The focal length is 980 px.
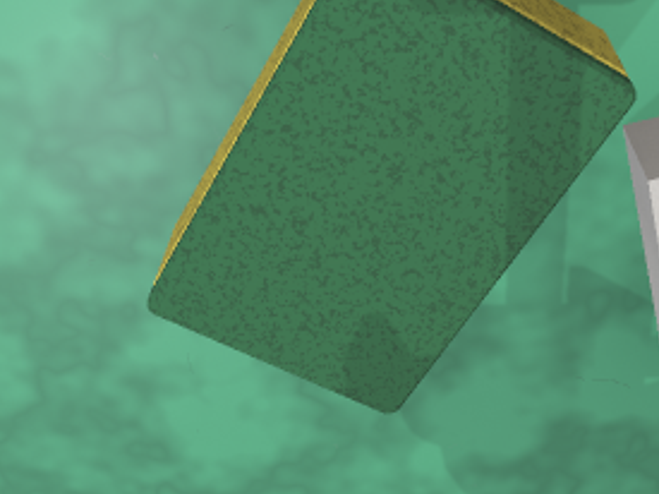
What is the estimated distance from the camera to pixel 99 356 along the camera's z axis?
287 mm

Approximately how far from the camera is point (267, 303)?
230 millimetres

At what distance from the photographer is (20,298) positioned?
277 millimetres

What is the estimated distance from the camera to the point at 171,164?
252 mm

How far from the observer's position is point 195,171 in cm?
25.3

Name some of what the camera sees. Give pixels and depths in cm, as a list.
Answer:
- sponge [389,161]: 20.8 cm

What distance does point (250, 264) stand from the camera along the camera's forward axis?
0.23 metres

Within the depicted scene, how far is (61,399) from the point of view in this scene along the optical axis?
0.30 metres
